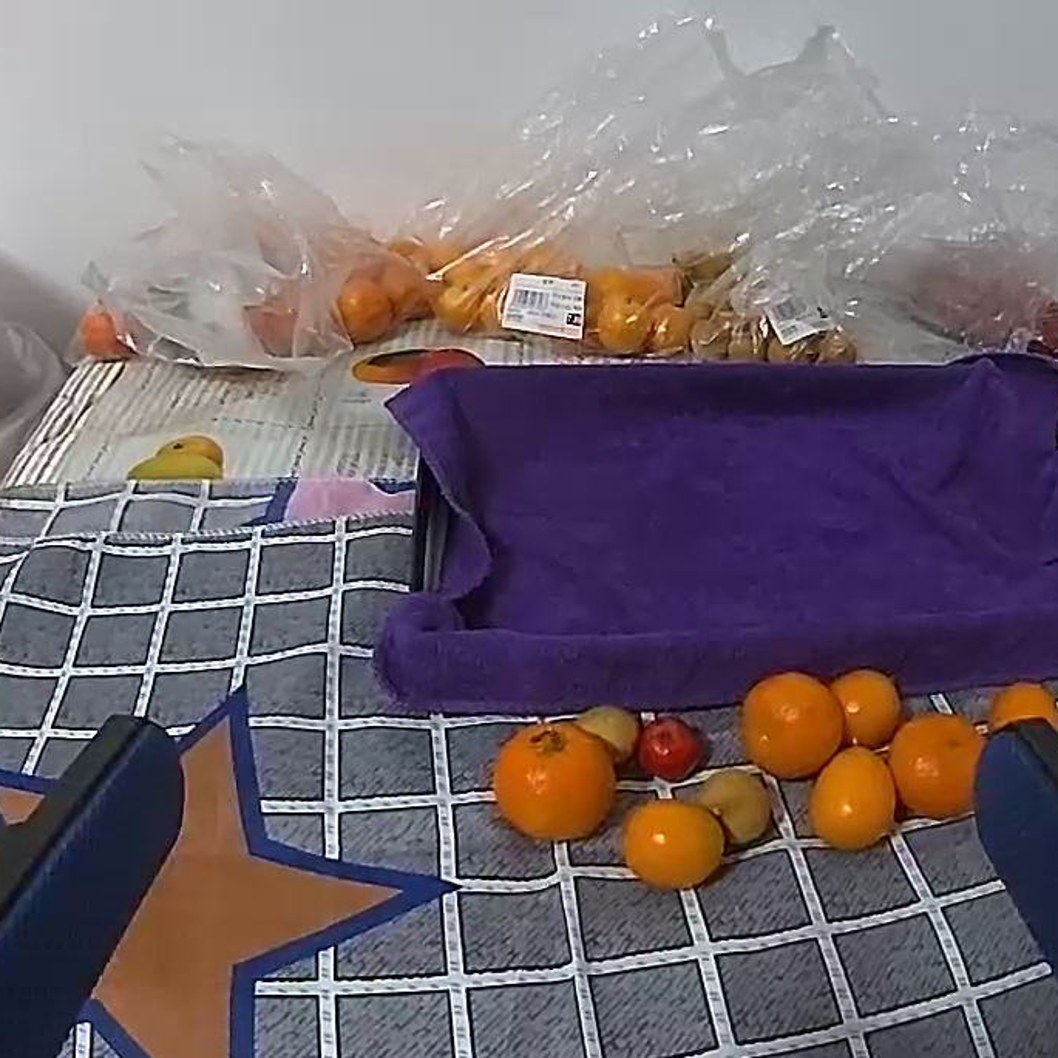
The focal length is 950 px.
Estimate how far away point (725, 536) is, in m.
0.46
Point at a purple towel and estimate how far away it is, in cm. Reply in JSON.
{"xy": [661, 535], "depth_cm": 46.0}
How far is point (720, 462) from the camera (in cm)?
51.0
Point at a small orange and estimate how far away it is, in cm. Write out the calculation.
Position in the image: (791, 715)
Edges: (753, 761), (827, 686)
Size in pixels = √((827 − 753)² + (761 − 686)²) = 105 px
Real size ≈ 3.9 cm
Depth = focal length × real size / size in pixels = 950 × 3.9 / 105 = 35.3 cm
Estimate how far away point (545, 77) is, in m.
0.61
